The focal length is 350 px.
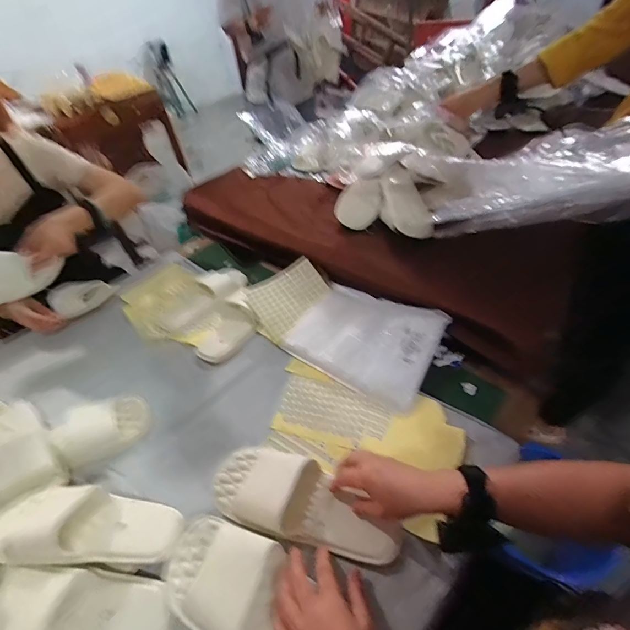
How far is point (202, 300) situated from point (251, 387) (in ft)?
0.951

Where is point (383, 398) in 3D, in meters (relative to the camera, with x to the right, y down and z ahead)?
(0.118, 0.144, 0.607)

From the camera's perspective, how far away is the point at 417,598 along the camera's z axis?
1.389 ft

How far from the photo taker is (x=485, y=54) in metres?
1.076

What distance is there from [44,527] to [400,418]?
1.678 ft

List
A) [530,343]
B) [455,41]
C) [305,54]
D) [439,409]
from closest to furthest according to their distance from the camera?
[439,409] < [455,41] < [530,343] < [305,54]

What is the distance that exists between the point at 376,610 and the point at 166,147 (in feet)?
4.972

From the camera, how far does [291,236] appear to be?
85.7cm

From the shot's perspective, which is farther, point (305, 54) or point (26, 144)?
point (305, 54)

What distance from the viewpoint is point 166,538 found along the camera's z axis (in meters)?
0.473

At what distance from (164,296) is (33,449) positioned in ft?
1.318

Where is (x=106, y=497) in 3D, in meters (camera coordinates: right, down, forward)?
(-0.292, 0.255, 0.493)

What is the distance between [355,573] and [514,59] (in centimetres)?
144.6

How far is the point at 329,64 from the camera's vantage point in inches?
62.05

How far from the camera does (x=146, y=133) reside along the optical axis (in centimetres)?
130.9

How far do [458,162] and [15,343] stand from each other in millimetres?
1028

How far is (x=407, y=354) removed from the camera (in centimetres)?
63.1

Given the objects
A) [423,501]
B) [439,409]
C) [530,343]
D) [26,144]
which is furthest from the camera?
[530,343]

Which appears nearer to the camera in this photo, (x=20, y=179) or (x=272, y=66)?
(x=20, y=179)

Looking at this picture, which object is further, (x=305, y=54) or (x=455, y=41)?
(x=305, y=54)

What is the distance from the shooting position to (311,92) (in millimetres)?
1744

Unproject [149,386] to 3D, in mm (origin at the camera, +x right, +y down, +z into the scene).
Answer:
(-316, 137, 672)

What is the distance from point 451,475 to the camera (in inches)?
16.89
